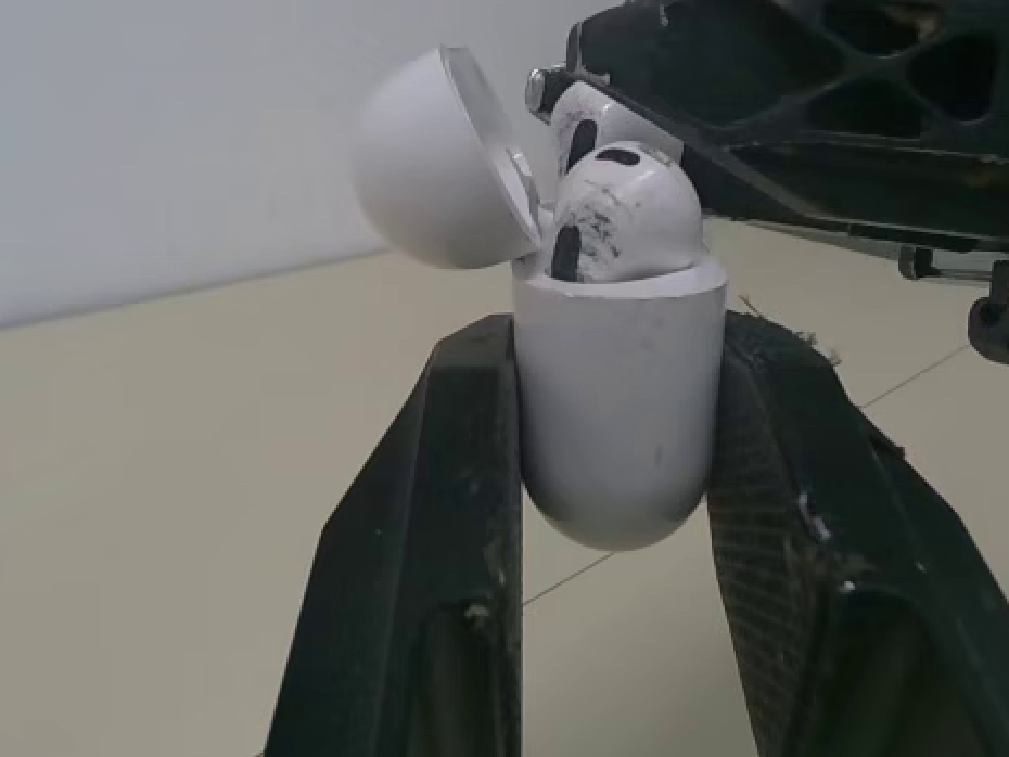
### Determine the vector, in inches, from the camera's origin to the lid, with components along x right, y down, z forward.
(-0.4, -0.4, 3.0)

